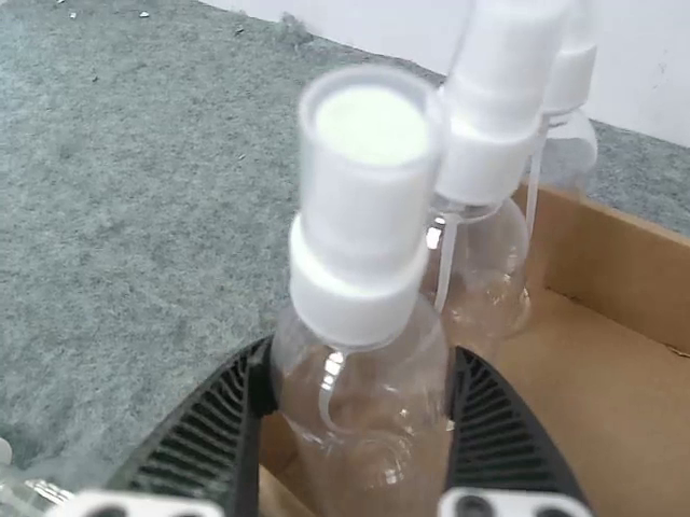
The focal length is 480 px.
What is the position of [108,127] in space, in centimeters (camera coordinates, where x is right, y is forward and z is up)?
(-17.0, 33.5, 9.1)

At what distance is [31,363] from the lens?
0.209 metres

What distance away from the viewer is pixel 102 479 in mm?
177

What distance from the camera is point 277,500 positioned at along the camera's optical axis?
0.405ft

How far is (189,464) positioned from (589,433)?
16.1cm

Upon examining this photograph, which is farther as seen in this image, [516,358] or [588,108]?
[588,108]

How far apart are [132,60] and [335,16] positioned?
17.0 centimetres

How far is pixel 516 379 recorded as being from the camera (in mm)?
199

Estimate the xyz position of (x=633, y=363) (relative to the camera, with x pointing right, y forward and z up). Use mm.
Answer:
(116, 203, -43)

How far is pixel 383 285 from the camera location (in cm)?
7.2

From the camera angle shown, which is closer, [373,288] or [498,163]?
[373,288]

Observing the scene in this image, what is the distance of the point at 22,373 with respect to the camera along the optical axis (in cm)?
20.6

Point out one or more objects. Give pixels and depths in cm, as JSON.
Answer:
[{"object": "box floor", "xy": [604, 378], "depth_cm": 19.9}]

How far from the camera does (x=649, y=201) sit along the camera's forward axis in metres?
0.271

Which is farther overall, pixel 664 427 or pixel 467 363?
pixel 664 427

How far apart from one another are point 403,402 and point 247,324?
0.431 feet

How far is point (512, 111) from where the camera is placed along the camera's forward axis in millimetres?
92

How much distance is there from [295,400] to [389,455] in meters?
0.028
